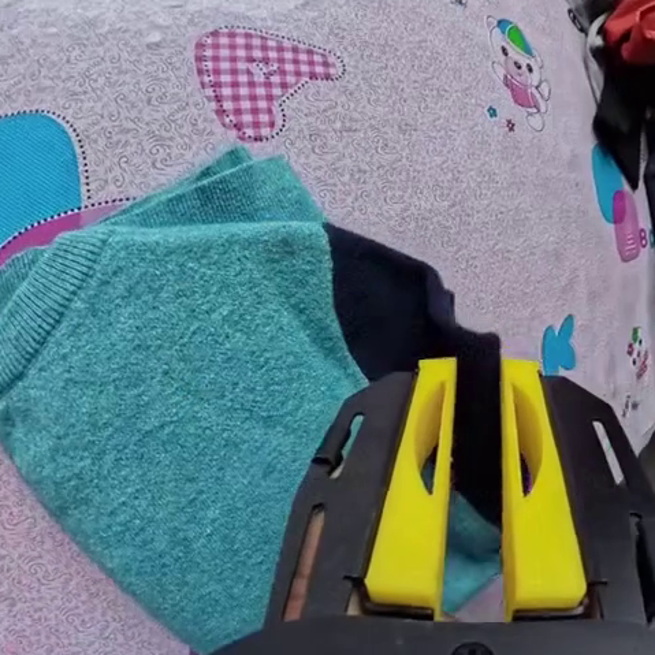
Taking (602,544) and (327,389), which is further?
(327,389)

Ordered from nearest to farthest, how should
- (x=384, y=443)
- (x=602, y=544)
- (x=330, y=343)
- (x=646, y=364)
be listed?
1. (x=602, y=544)
2. (x=384, y=443)
3. (x=330, y=343)
4. (x=646, y=364)

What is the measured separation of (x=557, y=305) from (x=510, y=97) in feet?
0.74

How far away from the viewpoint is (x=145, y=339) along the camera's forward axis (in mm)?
155

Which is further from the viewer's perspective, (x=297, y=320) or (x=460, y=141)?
(x=460, y=141)

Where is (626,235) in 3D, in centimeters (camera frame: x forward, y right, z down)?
(46.4, 44.8, -16.0)

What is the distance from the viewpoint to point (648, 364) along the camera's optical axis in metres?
0.53

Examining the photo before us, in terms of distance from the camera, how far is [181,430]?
6.15 inches

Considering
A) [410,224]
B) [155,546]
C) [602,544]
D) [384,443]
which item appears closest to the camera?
[602,544]

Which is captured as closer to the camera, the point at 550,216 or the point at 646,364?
the point at 550,216

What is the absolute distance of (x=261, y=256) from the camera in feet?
0.61

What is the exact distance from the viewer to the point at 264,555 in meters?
0.16

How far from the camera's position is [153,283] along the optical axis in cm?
15.9

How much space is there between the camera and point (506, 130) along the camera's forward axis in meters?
0.32

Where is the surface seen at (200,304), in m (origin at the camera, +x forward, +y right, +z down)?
(0.170, -0.056, -0.011)

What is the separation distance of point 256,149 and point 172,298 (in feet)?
0.34

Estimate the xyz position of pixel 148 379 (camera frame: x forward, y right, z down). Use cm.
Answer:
(15.3, -7.4, 1.9)

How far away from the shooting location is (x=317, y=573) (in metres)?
0.06

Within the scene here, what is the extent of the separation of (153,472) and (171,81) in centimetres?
19.6

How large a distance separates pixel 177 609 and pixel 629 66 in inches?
31.10

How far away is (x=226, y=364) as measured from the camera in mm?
173

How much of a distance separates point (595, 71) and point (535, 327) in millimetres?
426

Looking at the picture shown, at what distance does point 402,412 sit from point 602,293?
473mm
